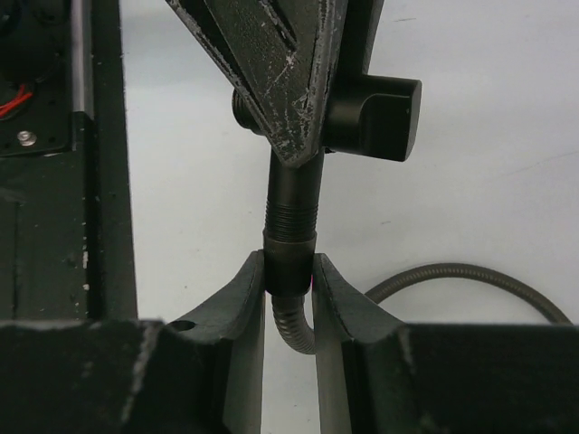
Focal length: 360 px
**How much is the distance from the grey-black hose near (292,325) to the short black cylindrical fitting near (294,187)? Answer in a sentence.**
The distance from the grey-black hose near (292,325) to the short black cylindrical fitting near (294,187) is 60 millimetres.

**How wide is the short black cylindrical fitting near (294,187), for grasping purposes? Answer in a sentence.**
The width across the short black cylindrical fitting near (294,187) works out to 19 millimetres.

**Tell me the actual length of the short black cylindrical fitting near (294,187). Answer in a sentence.**
The span of the short black cylindrical fitting near (294,187) along its longest direction is 52 millimetres.

